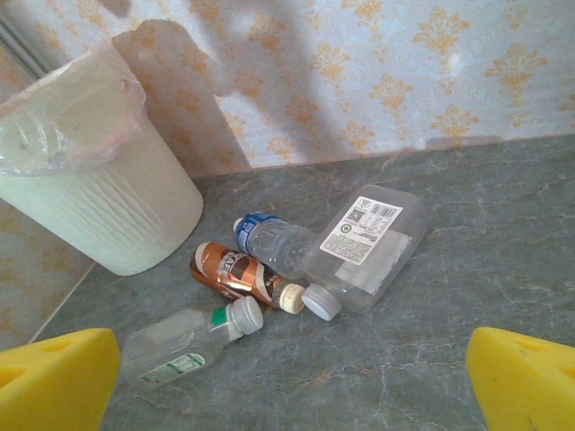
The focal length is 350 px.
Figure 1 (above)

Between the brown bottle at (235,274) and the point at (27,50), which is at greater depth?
point at (27,50)

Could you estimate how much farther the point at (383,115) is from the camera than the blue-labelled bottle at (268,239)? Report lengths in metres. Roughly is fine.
0.09

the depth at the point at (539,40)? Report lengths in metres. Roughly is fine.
0.37

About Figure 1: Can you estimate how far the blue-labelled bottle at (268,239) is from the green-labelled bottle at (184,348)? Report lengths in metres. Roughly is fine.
0.15

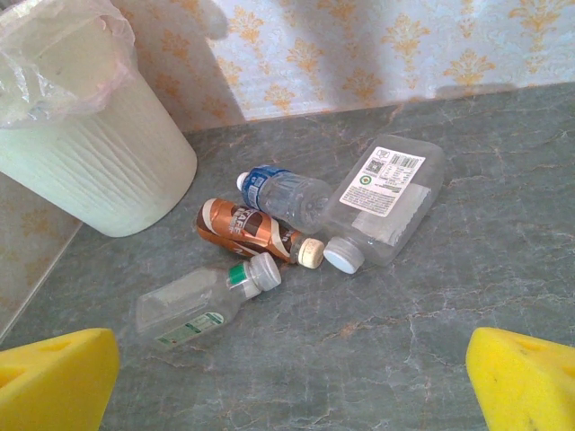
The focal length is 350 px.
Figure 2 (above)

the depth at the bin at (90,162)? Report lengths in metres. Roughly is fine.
0.46

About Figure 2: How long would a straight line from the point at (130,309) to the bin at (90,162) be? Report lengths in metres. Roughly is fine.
0.20

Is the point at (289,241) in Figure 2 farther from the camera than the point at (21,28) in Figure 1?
No.

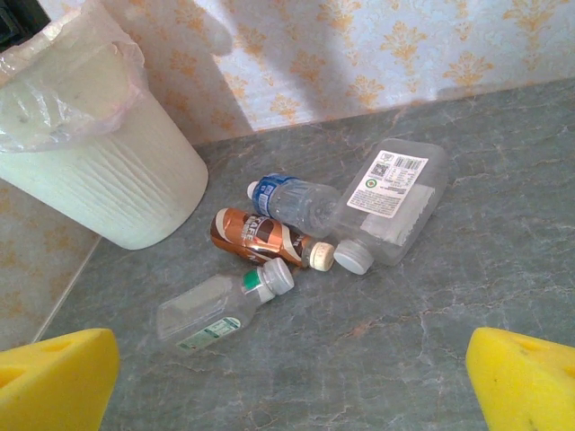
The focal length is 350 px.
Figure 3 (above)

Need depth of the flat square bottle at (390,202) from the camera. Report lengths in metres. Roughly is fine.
0.37

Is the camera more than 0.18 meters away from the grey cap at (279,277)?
Yes.

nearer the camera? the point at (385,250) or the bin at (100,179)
point at (385,250)

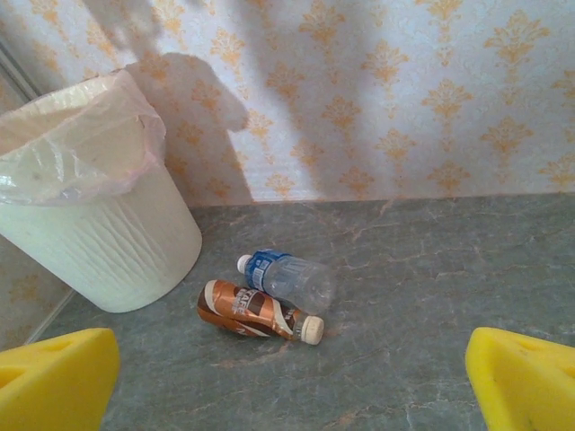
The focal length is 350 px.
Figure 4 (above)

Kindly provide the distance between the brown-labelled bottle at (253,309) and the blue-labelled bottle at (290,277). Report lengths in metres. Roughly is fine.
0.06

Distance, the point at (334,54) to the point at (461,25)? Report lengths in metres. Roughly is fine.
0.15

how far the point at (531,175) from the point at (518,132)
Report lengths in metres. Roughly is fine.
0.07

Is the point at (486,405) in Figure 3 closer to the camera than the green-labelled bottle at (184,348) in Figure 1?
Yes.

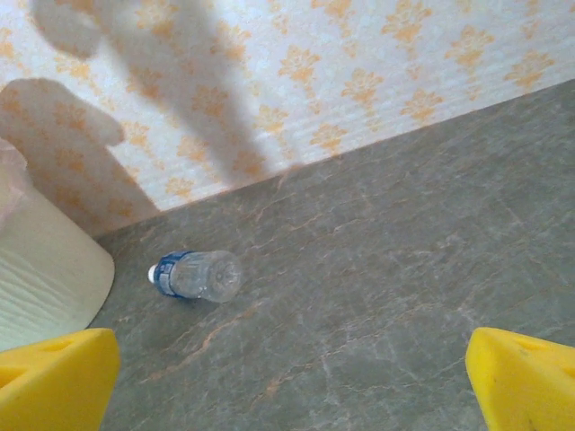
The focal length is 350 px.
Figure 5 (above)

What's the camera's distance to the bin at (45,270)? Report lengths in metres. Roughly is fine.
0.49

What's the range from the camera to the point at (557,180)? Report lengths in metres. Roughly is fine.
0.39

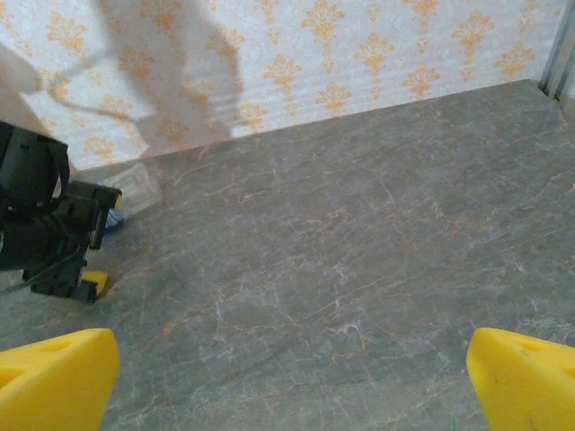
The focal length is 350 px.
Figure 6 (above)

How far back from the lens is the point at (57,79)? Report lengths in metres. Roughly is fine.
0.54

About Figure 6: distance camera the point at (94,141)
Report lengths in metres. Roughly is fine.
0.62

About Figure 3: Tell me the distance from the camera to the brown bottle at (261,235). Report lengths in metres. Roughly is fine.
0.42

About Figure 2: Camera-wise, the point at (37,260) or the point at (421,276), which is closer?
point at (421,276)

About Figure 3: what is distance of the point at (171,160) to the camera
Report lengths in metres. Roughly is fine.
0.55

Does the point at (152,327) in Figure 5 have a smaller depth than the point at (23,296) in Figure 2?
Yes.

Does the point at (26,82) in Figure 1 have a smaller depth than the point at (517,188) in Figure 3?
No.

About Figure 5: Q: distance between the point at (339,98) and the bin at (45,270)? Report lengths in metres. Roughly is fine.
0.48

